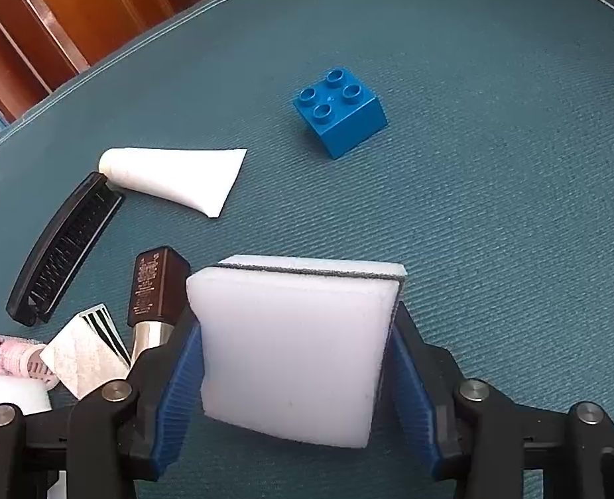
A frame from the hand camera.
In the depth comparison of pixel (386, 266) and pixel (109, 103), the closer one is pixel (386, 266).
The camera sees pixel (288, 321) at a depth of 9.8 cm.
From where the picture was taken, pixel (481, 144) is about 15.7 cm away.
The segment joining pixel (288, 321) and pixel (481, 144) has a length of 11.6 cm.
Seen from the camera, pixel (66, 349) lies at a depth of 14.9 cm.
